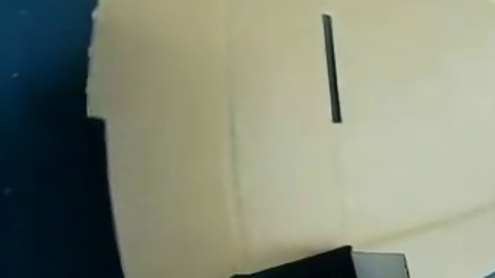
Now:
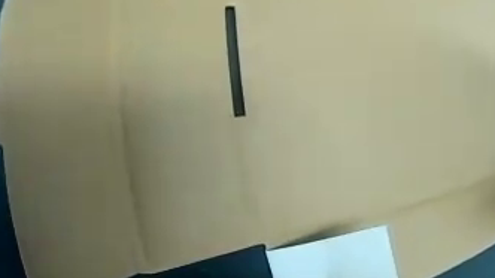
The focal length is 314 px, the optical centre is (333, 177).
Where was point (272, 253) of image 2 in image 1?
[356, 255]
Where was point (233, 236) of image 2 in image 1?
[325, 237]
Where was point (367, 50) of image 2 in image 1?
[434, 74]
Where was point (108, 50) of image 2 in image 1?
[208, 35]
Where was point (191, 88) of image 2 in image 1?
[296, 91]
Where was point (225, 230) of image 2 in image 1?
[319, 230]
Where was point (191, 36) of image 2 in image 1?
[295, 38]
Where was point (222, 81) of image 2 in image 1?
[323, 88]
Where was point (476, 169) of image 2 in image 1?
out of view
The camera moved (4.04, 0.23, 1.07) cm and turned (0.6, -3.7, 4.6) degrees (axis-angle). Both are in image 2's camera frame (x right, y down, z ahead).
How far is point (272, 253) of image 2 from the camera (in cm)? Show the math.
Match in image 1: (356, 255)
Lens distortion: small
Without the rotation = (356, 255) rotated by (-0.6, 3.7, -4.6) degrees = (383, 256)
Disparity in x = 383 - 272 = 111 px
Pixels from centre = 383 - 333 = 50 px
Depth = (focal length × move right - pixels from centre × move ahead) / disparity = (314 × 4.04 - 50 × 1.07) / 111 = (1268.56 - 53.5) / 111 = 1215.06 / 111 = 10.9 cm
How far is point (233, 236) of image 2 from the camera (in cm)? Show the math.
Match in image 1: (325, 237)
Lens distortion: too large to triangulate
Depth ≈ 10.2 cm
